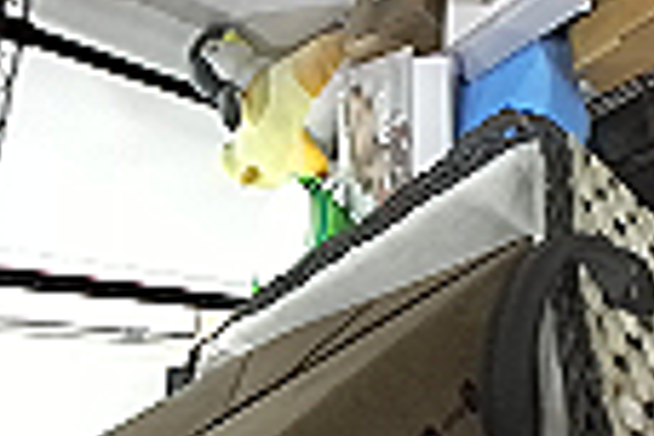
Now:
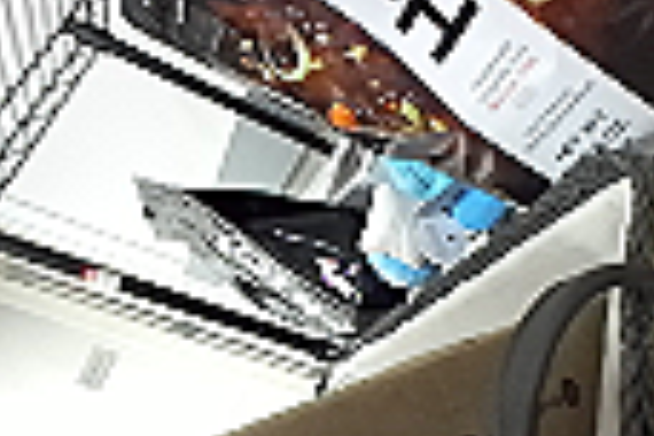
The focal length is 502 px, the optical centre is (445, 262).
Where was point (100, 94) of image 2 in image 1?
out of view
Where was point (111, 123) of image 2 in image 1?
out of view
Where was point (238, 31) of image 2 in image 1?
out of view
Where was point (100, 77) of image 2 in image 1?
out of view
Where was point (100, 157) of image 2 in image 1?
out of view
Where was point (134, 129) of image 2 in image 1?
out of view
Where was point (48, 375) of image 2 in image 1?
out of view
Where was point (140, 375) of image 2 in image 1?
out of view
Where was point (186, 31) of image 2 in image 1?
out of view
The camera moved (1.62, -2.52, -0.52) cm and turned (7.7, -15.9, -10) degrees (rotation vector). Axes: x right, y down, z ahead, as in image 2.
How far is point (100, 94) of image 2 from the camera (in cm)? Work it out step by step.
Same point in image 1: out of view, so can't triangulate
Depth by eye: about 86.9 cm
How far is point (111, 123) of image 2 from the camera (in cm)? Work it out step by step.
Same point in image 1: out of view, so can't triangulate
Depth by eye: about 93.7 cm
